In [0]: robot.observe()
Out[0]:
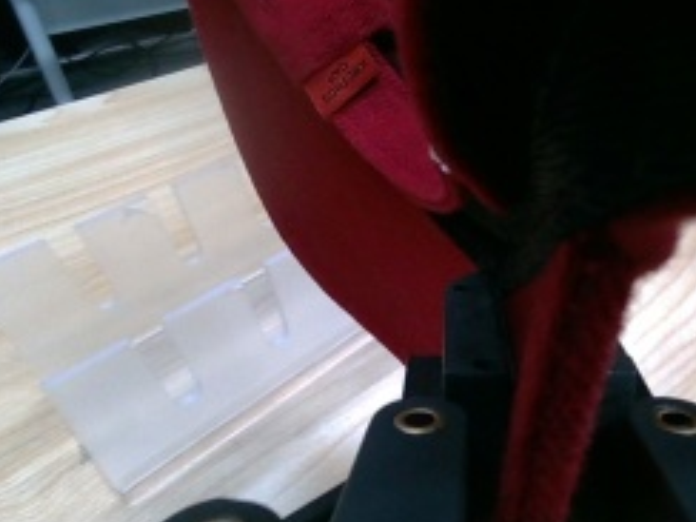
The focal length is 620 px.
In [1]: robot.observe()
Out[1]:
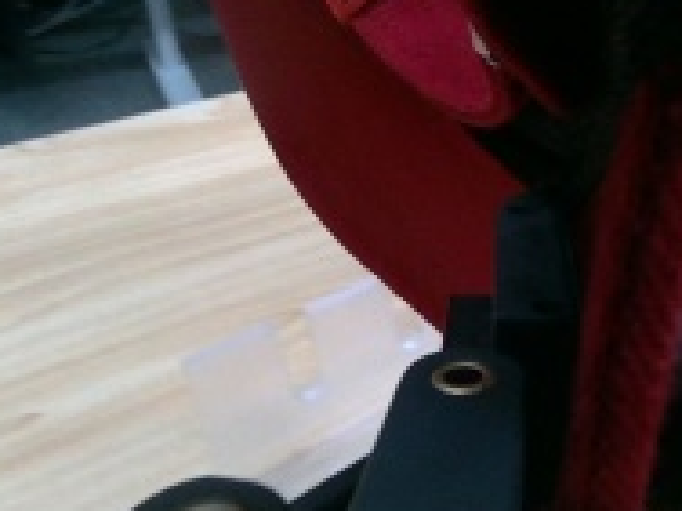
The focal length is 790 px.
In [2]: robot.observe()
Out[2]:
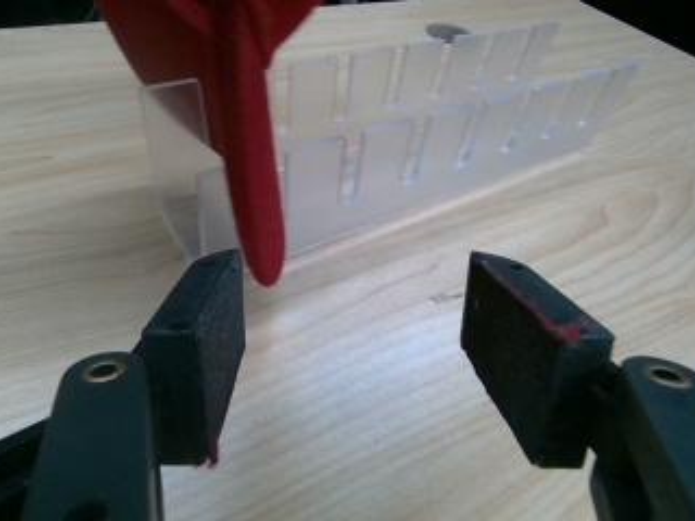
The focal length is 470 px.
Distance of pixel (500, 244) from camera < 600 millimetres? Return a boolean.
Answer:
true
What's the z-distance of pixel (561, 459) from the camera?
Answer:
around 81 millimetres
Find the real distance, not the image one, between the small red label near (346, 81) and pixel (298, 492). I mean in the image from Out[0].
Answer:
around 190 millimetres
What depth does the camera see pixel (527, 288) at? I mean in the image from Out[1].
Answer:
around 85 millimetres
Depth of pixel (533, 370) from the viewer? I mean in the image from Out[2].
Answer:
around 82 millimetres
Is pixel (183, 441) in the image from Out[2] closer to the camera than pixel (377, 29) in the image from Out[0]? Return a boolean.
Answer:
true
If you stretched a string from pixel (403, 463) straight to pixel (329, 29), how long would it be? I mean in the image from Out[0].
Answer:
around 118 millimetres
